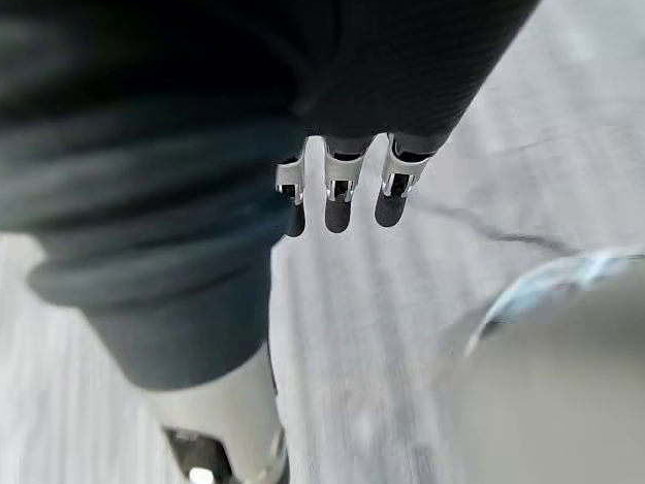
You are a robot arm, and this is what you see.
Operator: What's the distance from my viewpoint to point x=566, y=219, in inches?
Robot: It's about 18.7 inches away.
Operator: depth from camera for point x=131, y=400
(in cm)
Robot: 70.3 centimeters or so.
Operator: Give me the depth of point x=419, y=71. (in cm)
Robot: I'd say 6.7 centimeters.
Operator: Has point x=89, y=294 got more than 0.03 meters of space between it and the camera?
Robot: Yes.
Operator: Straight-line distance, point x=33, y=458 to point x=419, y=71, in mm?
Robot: I'd say 1271 millimeters.
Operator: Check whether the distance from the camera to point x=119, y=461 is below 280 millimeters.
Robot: No.
